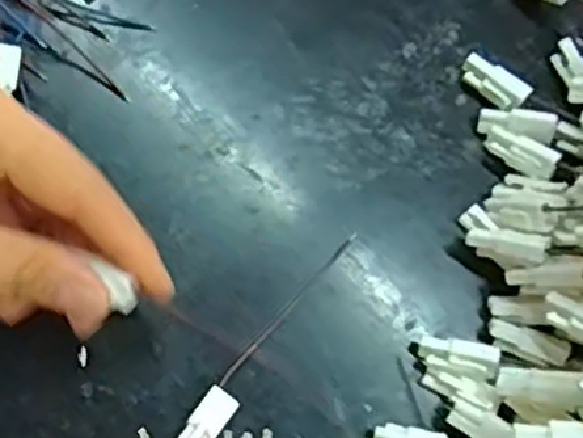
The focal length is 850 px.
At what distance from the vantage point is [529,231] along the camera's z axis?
0.30 meters

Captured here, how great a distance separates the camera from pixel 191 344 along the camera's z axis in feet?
0.94

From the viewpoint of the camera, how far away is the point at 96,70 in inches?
12.25

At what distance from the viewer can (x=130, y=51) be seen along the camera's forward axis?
1.032 feet

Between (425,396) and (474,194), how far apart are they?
7.5 cm

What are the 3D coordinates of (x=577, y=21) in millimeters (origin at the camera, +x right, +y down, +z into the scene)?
(104, -74, 342)

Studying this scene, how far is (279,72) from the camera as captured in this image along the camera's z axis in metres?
0.32

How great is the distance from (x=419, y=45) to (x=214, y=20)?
7.8 cm

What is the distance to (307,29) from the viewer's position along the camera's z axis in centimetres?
32.6

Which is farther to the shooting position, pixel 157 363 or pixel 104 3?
pixel 104 3

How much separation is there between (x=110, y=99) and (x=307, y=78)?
7.3 cm

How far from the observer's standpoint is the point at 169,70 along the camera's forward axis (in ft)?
1.03

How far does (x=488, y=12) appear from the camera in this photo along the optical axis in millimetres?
341

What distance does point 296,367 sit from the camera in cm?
29.3

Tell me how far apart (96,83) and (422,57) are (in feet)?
0.40

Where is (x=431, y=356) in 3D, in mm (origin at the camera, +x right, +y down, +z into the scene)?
(45, 45, 293)

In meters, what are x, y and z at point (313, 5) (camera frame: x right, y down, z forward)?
(0.007, -0.081, 0.330)

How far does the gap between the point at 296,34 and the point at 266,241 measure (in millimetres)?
81

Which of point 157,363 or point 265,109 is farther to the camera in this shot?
point 265,109

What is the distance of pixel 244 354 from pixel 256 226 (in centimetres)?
4.6
